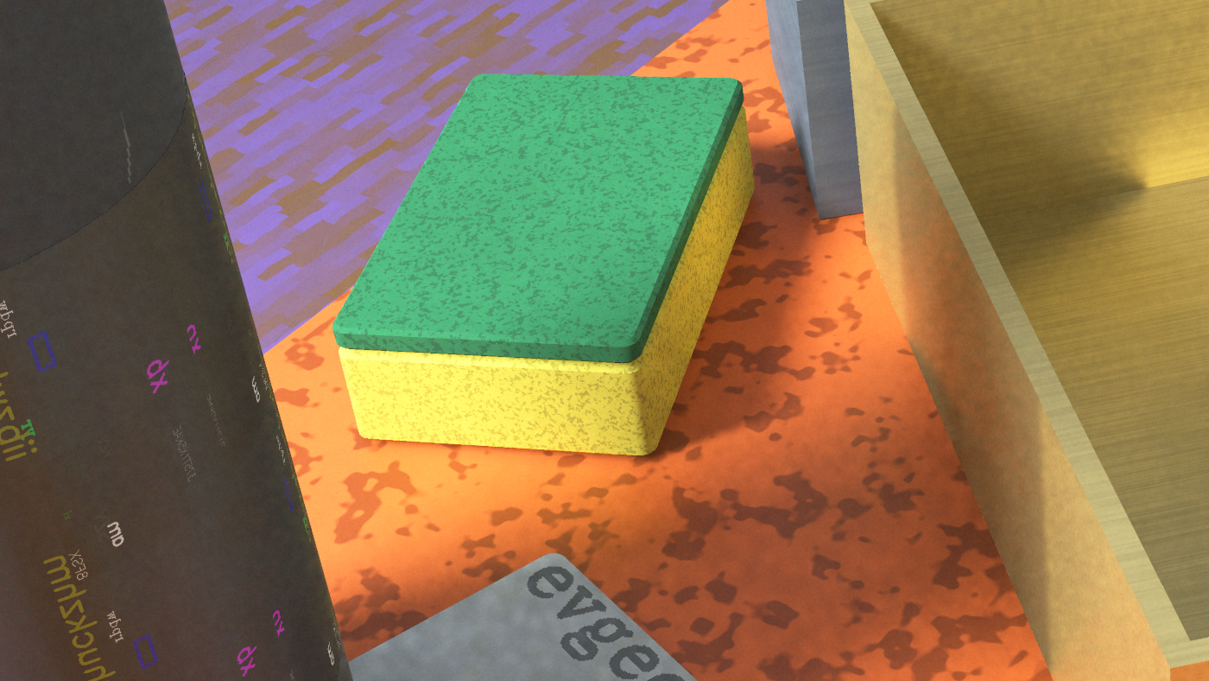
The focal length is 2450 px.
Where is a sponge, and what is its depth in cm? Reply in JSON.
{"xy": [551, 264], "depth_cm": 53.8}
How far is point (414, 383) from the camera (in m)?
0.533
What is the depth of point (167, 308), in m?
0.362
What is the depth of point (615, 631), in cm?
48.8
